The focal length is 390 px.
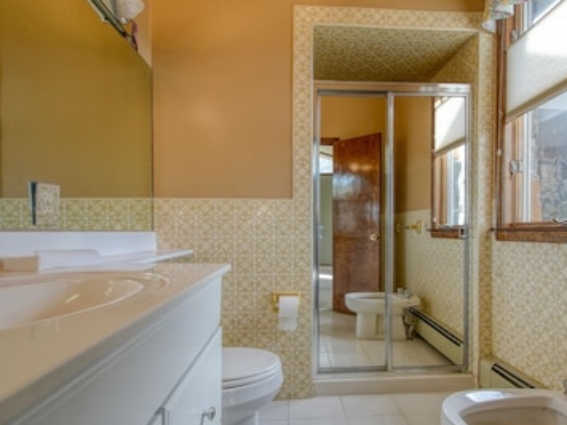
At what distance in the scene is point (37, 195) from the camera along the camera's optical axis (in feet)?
4.31

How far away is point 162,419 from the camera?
2.20 ft

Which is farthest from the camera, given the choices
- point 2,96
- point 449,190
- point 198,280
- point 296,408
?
point 449,190

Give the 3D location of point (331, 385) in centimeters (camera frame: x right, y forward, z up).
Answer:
(28, 208, -96)

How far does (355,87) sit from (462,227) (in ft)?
3.42

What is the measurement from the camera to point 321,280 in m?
2.58

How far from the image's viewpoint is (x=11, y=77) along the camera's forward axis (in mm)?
1181

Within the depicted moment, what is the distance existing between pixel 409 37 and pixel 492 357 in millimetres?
1858

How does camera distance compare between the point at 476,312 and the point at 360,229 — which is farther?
the point at 360,229

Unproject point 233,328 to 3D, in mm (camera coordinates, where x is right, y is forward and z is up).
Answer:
(-252, 2093, -630)

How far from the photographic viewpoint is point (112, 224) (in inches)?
68.8

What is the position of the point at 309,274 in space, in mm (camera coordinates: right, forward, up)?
(151, 2077, -338)

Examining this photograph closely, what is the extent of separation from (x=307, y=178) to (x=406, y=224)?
0.96 metres

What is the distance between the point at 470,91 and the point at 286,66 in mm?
1054

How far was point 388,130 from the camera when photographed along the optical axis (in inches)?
92.6

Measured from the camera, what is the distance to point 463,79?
7.58 feet

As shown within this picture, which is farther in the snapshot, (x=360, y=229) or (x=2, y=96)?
(x=360, y=229)

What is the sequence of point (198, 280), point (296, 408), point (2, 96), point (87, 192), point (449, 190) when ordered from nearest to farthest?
1. point (198, 280)
2. point (2, 96)
3. point (87, 192)
4. point (296, 408)
5. point (449, 190)

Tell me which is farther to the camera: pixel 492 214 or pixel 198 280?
pixel 492 214

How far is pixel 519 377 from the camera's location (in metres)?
1.70

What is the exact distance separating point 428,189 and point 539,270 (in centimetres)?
103

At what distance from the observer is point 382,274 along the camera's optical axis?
2.72 metres

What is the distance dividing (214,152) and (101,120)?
582mm
